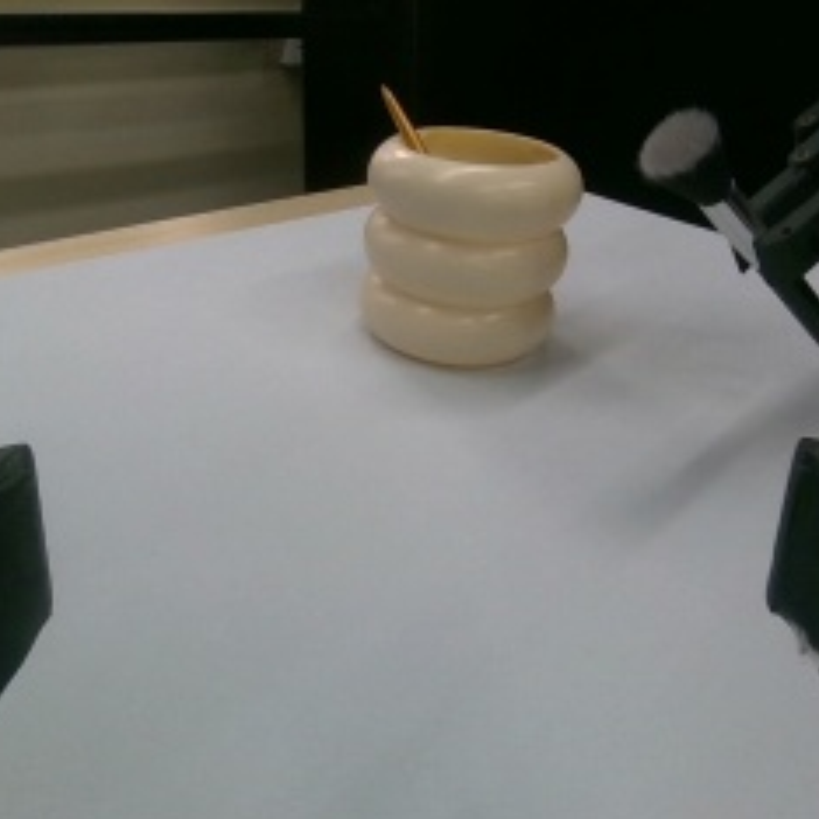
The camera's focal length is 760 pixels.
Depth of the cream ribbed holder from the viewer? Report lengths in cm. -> 32.7 cm
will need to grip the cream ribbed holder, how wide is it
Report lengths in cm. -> 9.4 cm
